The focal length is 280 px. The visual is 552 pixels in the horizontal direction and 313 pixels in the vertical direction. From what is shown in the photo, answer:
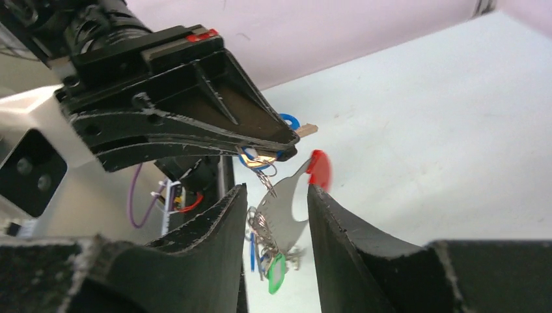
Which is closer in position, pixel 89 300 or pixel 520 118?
pixel 89 300

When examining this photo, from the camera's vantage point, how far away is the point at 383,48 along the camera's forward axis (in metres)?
0.763

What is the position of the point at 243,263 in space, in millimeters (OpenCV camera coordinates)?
(-56, 170, 453)

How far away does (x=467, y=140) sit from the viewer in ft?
1.560

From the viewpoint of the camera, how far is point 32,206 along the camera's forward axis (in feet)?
0.514

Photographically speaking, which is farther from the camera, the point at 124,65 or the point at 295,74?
the point at 295,74

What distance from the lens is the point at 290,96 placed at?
0.674m

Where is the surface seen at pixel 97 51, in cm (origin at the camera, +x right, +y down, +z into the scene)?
(-10.0, -5.9, 15.3)

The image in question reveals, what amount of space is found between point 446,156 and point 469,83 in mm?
191

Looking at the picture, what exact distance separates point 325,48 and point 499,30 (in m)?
0.388

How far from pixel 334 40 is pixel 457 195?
488 mm

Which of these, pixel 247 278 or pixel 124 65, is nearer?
pixel 124 65

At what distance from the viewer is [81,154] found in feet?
0.599

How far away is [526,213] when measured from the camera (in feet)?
1.256

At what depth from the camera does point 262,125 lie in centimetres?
16.5

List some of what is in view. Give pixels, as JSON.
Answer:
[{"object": "green tag", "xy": [276, 280]}, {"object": "hanging keyring", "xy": [284, 210]}]

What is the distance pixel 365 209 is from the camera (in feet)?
1.477

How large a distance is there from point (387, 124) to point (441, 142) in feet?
0.323
